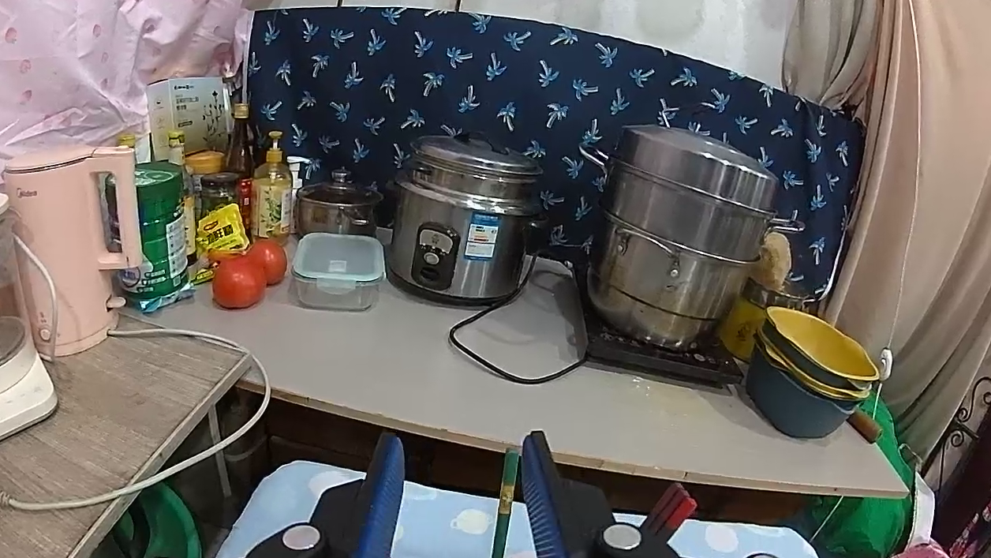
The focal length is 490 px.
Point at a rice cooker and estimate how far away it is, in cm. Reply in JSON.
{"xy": [466, 213], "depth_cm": 74.7}
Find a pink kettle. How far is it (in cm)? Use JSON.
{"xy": [54, 185], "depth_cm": 38.7}
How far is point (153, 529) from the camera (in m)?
0.54
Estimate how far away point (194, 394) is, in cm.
47.2
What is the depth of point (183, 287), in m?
0.68
